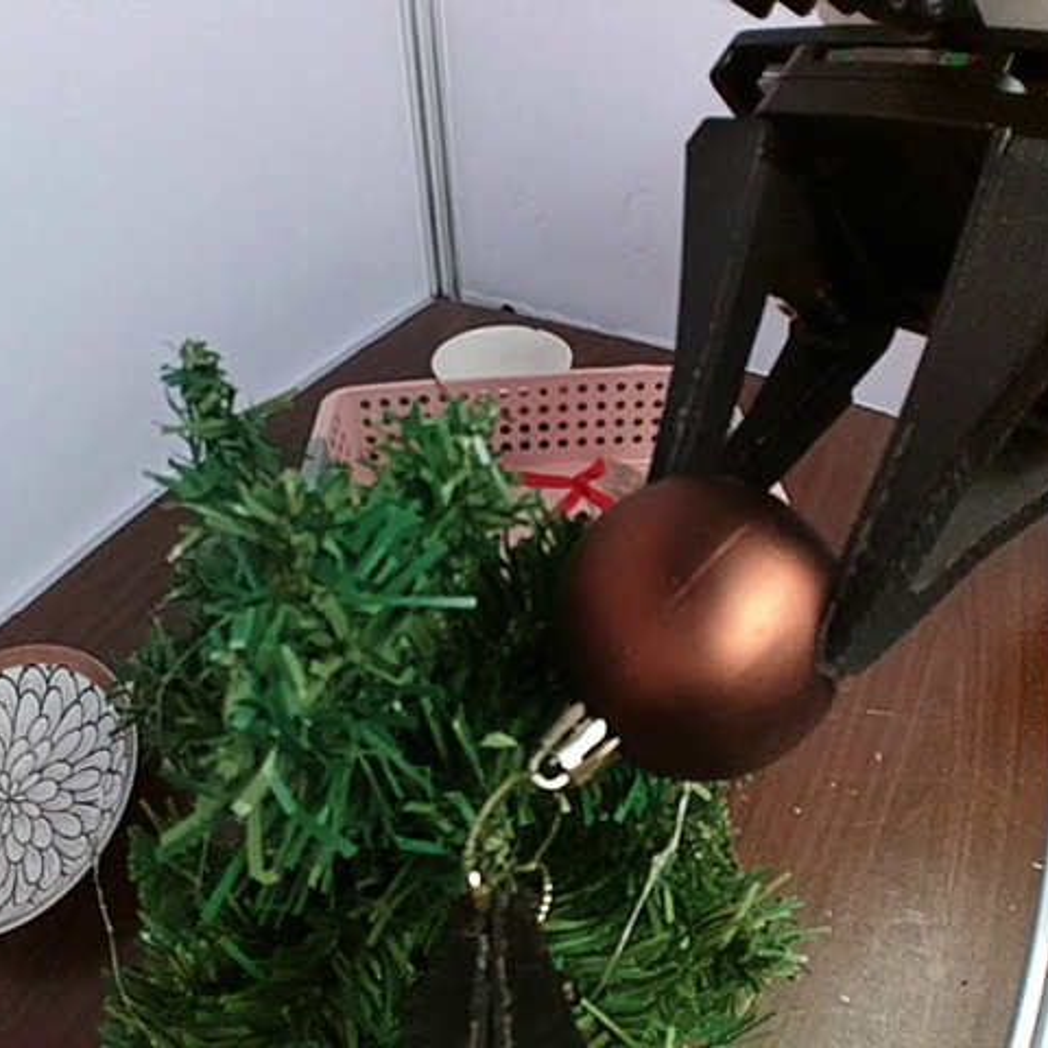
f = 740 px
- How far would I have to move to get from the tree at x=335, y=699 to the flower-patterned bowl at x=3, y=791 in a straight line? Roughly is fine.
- roughly 40 centimeters
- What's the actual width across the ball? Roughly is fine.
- roughly 4 centimeters
